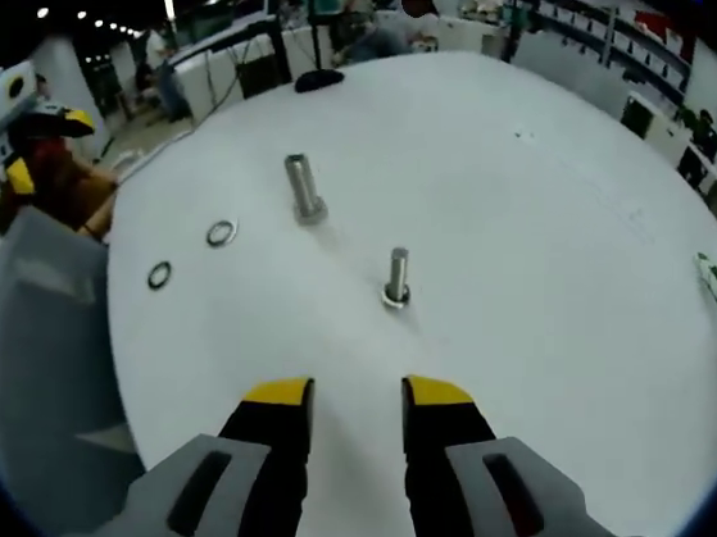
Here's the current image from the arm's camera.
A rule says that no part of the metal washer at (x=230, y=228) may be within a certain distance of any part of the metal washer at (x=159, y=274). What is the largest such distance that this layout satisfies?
48 mm.
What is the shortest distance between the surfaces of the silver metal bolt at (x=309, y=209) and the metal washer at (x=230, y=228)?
60 mm.
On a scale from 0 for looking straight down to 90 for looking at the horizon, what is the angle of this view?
34 degrees.
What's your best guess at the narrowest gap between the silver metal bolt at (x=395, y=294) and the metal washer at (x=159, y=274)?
208 mm.
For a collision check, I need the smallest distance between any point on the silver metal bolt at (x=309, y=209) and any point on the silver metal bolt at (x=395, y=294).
95 mm.
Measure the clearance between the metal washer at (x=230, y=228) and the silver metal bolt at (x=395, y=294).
156 mm.
